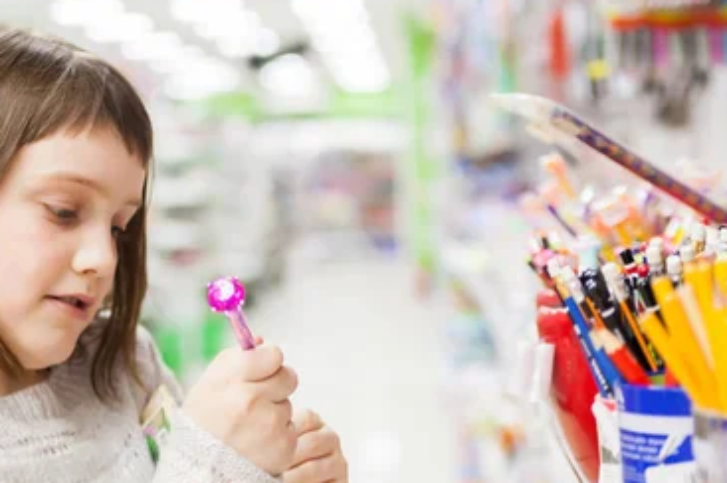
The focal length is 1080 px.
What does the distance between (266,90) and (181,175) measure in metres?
10.3

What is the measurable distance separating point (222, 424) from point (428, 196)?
36.0 ft

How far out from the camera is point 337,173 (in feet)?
66.5

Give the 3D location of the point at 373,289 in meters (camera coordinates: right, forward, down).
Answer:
(0.12, 13.44, 0.60)

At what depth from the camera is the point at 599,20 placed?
86.1 inches

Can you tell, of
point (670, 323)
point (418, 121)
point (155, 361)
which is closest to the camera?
point (670, 323)

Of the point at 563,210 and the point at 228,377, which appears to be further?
the point at 563,210

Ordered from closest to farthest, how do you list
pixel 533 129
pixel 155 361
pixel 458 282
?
pixel 533 129
pixel 155 361
pixel 458 282

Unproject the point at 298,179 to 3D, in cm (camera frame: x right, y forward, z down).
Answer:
(-122, 1998, -116)

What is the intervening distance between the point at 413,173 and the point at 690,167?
37.7ft

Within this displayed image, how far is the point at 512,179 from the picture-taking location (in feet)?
12.1

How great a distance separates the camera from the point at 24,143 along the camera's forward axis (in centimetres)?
97

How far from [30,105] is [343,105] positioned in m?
20.2

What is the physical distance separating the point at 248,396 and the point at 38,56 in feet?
1.36

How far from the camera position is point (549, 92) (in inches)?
125

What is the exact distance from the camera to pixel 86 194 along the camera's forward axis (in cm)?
97

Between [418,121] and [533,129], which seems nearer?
[533,129]

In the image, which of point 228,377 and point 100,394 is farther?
point 100,394

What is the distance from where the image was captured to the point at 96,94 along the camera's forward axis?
1003 mm

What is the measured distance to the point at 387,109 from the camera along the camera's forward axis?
69.8ft

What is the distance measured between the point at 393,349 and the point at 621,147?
7.66 m

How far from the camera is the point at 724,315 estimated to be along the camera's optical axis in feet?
2.00

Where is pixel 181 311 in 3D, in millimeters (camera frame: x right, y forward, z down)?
(-1182, 6927, 457)
